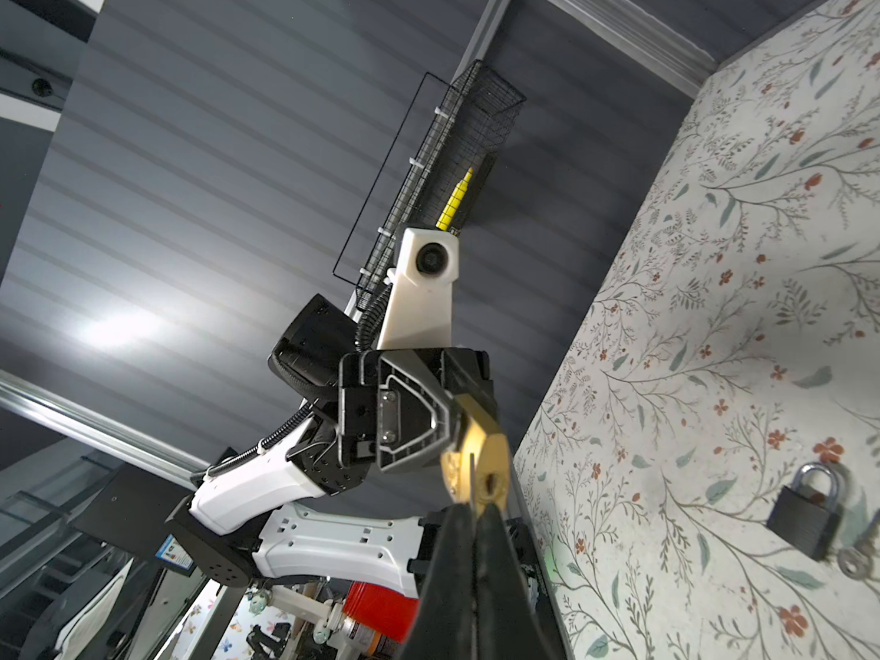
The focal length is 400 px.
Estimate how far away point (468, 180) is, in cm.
56.6
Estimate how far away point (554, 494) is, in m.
0.54
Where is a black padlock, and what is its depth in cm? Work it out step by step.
Location: (806, 521)
Endpoints: (792, 546), (827, 466)
Span in pixels = sqrt((827 - 792)^2 + (546 - 466)^2) = 87 px
True span: about 5.0 cm
Distance = focal length * true span / span in pixels = 400 * 5.0 / 87 = 23.0 cm
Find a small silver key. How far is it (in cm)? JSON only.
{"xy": [857, 558], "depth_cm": 21.6}
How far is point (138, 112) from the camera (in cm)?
65.6
